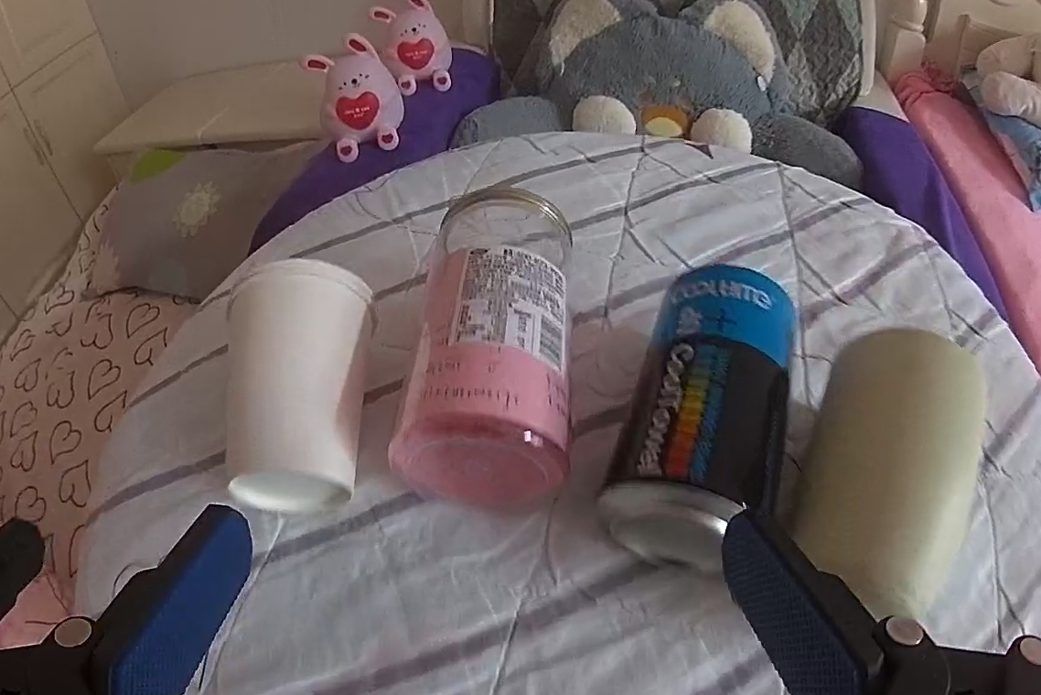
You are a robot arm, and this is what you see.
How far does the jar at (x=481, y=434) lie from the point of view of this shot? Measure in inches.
About 7.4in
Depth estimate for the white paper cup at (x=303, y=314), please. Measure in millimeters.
About 224mm
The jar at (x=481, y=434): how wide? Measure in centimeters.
About 5.8cm
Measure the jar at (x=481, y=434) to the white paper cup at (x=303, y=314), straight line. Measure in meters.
About 0.093m
